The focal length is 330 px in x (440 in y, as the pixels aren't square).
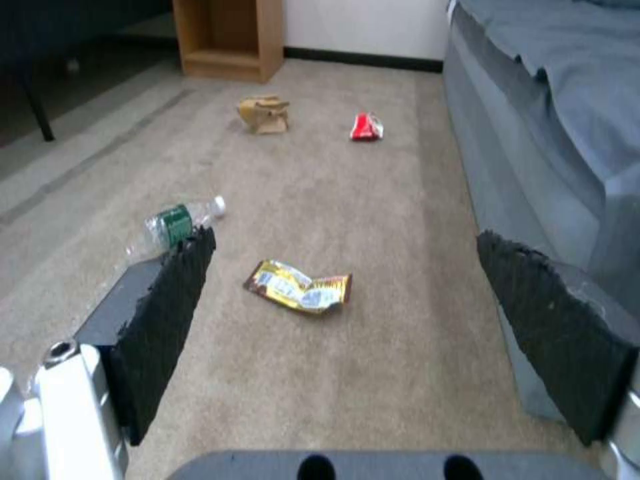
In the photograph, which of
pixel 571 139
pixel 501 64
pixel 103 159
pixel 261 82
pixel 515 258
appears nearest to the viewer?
pixel 515 258

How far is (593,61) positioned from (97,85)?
5.615 feet

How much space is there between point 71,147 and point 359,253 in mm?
957

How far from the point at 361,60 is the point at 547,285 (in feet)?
5.959

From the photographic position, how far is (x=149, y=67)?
1625 millimetres

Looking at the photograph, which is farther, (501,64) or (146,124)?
(146,124)

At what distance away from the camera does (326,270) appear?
2.210 feet

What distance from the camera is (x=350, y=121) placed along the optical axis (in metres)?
1.227

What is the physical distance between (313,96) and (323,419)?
1.146 m

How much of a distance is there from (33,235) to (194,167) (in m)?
0.389

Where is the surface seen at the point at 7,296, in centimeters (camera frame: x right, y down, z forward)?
(-58.8, 7.8, 60.2)

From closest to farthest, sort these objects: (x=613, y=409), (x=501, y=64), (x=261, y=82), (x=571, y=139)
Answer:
1. (x=613, y=409)
2. (x=571, y=139)
3. (x=501, y=64)
4. (x=261, y=82)

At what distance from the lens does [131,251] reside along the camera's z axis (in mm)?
695

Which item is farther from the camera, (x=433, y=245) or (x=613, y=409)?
(x=433, y=245)

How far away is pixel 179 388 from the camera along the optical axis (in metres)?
0.491

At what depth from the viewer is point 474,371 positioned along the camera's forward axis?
20.60 inches

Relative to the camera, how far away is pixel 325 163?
0.993m

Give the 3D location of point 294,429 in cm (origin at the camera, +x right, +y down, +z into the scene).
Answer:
(-3.8, 19.9, 45.6)

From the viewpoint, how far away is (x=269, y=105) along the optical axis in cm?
109.0

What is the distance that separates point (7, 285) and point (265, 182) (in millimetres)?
565

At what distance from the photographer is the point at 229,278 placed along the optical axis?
65.0cm

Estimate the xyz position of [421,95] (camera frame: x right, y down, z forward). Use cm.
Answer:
(44.4, -48.6, 143.7)
